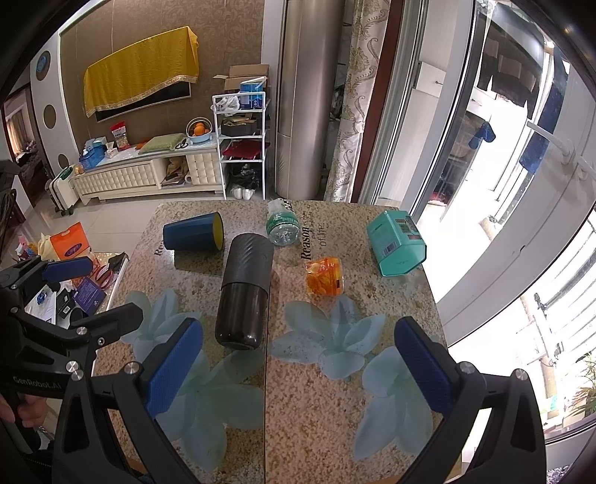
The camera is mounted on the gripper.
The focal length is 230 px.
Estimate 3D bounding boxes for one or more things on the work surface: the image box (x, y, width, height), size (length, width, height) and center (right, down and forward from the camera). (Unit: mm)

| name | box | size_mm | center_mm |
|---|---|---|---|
| black tumbler | [215, 233, 59, 117] | [176, 69, 81] | [-79, 83, 343] |
| orange snack package | [306, 257, 38, 39] | [57, 55, 67] | [40, 68, 376] |
| teal box | [367, 210, 60, 67] | [101, 88, 101] | [186, 8, 421] |
| dark blue cup | [163, 212, 61, 39] | [124, 56, 77] | [-205, -6, 416] |

